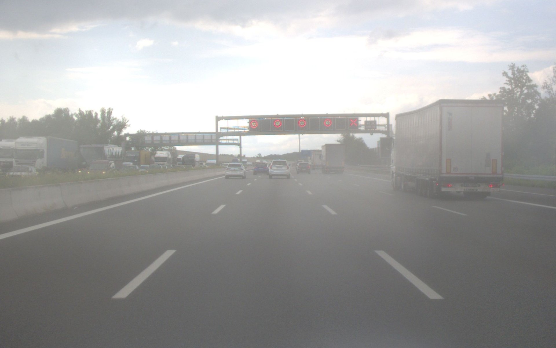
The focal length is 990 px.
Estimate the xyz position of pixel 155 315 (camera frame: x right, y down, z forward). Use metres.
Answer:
(-1.22, 1.44, 9.96)

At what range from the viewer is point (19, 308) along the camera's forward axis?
10.2m

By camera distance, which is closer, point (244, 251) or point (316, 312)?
point (316, 312)

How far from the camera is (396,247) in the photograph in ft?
58.8

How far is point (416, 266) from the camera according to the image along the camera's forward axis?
14689 mm

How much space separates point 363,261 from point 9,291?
18.9 ft

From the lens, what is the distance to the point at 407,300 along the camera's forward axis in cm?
1108

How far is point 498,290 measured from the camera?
474 inches

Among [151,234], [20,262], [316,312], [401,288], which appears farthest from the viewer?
[151,234]

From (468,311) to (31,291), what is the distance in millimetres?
5076

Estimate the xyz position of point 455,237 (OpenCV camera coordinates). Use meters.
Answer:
(3.67, 1.35, 20.29)

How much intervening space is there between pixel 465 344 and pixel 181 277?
5.57 metres

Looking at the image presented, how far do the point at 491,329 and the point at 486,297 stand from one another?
2107mm

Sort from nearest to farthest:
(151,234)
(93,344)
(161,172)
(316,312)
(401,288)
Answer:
(93,344) → (316,312) → (401,288) → (151,234) → (161,172)

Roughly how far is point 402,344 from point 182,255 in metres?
8.25

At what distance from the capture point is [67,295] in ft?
37.0

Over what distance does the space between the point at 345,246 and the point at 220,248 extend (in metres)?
2.41

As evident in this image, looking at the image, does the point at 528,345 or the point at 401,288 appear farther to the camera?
the point at 401,288

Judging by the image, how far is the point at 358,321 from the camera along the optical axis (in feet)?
31.6

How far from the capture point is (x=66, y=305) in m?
10.5

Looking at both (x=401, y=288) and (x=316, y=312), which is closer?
(x=316, y=312)

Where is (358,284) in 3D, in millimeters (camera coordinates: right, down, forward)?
(1044, 1427, 12578)

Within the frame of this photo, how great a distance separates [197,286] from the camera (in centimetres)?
1215
